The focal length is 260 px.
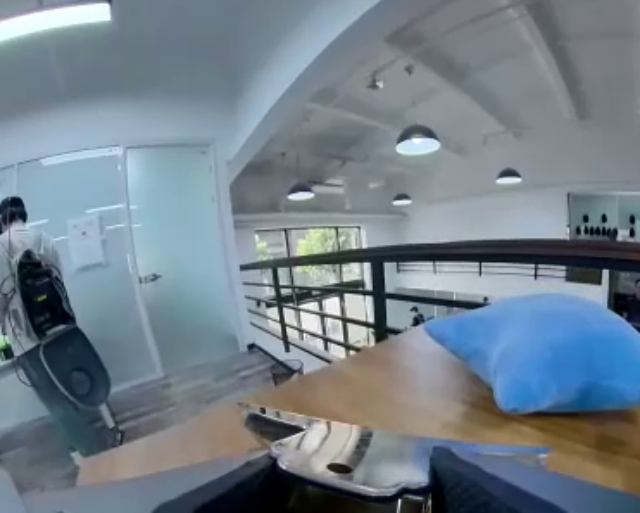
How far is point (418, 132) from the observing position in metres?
2.71

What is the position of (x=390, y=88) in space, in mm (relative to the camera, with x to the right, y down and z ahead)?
(1019, -2691, 3857)

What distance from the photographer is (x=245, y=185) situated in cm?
574.1

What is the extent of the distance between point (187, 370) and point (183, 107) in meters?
2.80

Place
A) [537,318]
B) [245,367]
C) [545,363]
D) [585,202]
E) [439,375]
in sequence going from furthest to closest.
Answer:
[585,202] > [245,367] > [439,375] > [537,318] > [545,363]

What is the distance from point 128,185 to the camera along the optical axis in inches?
94.89

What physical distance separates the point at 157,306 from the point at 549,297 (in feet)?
9.90

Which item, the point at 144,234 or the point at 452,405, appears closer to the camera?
the point at 452,405

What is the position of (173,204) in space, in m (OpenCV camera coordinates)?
(-1.514, -0.581, 2.632)

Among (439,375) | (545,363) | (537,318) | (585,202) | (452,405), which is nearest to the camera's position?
(545,363)

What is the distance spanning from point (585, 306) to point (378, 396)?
1.070 ft

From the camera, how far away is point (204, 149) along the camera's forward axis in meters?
2.79

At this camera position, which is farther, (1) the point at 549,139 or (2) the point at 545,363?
(1) the point at 549,139

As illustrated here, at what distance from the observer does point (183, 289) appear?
264.2cm

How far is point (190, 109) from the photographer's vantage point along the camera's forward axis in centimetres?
267.4

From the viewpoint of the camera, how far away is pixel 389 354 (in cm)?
50.9

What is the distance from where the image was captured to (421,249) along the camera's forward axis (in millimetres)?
1021

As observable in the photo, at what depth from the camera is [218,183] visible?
2.82 meters

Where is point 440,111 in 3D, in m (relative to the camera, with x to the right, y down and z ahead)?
(2.088, -2.760, 4.366)

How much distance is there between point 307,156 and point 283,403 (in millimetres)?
6194

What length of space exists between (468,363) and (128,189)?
311.8 centimetres

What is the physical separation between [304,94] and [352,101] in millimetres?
2868

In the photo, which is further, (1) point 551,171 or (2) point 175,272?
(1) point 551,171
